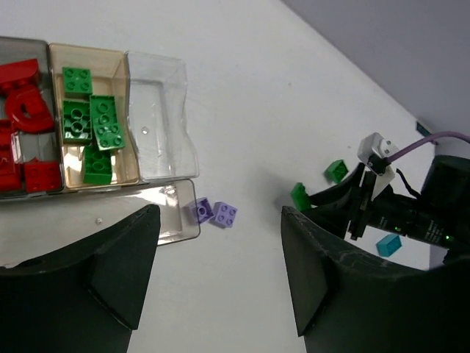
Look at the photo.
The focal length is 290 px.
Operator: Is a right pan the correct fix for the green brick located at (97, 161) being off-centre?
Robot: No
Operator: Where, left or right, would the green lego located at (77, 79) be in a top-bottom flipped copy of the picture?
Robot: Left
